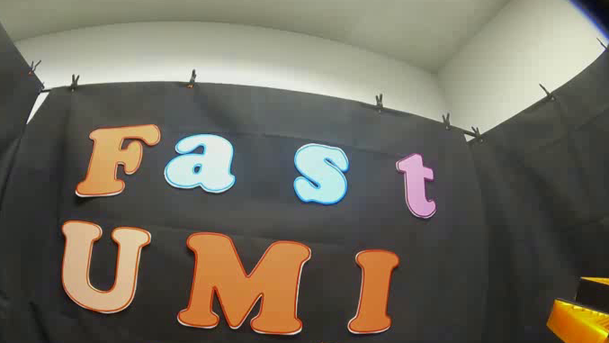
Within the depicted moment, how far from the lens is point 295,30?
2.487 m

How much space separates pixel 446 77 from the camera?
95.73 inches

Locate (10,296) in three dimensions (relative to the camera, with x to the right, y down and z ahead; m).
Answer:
(-0.900, 0.405, 0.450)

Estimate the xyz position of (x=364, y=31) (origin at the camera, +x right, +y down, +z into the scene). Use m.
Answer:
(0.640, -1.485, 2.369)

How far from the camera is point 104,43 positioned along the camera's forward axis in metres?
1.891

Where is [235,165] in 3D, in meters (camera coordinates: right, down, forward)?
(-0.224, -0.026, 0.922)

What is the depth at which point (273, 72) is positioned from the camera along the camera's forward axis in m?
2.227

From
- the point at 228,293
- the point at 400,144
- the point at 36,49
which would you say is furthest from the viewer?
the point at 36,49

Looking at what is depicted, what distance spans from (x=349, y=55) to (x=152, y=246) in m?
2.502

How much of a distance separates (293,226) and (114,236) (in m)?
0.544

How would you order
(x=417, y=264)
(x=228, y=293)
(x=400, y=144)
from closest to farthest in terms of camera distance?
(x=228, y=293) < (x=417, y=264) < (x=400, y=144)

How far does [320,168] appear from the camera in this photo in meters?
0.976

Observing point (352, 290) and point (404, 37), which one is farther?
point (404, 37)

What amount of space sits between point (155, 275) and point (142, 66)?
197.9 centimetres

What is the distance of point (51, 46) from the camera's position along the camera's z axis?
5.707 feet

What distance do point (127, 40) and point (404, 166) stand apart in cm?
244.2

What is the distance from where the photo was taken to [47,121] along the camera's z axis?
0.850 m

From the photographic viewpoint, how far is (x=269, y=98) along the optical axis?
114.7 centimetres

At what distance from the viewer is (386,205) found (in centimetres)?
94.6

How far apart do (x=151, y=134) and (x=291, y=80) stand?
60.63 inches

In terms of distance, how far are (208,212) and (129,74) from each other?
5.835 feet

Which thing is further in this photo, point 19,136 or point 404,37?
point 404,37
